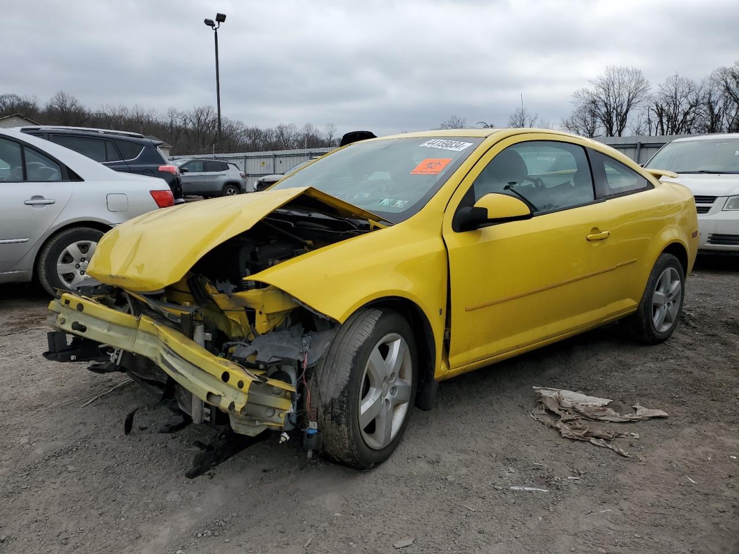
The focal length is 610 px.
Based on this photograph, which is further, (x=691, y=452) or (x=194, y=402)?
(x=691, y=452)

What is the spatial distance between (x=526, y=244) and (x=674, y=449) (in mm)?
1280

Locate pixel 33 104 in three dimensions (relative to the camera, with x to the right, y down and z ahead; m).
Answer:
(-28.20, -14.45, 51.09)

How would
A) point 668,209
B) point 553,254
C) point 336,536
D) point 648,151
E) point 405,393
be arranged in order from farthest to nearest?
point 648,151 > point 668,209 > point 553,254 > point 405,393 > point 336,536

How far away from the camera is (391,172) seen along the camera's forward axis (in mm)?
3514

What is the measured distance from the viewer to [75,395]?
361 centimetres

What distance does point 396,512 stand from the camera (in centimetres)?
250

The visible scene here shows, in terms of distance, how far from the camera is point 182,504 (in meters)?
2.54

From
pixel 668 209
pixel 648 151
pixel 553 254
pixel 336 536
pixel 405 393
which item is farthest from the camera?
pixel 648 151

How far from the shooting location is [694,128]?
43625 millimetres

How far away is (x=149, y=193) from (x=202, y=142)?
43.6 metres

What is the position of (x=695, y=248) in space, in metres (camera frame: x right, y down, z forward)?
(2.68, -0.23, 5.00)

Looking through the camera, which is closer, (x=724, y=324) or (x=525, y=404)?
(x=525, y=404)

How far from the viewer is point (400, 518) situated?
2.46 m

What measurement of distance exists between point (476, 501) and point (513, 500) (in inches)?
6.4

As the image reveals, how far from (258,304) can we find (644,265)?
118 inches

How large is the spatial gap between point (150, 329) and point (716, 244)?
24.0 ft

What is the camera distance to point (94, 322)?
2838 mm

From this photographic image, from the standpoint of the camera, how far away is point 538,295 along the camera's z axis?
350 centimetres

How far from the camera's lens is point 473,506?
255 cm

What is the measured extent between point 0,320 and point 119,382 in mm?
2128

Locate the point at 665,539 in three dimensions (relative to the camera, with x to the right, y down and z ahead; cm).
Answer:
(114, 101, 234)
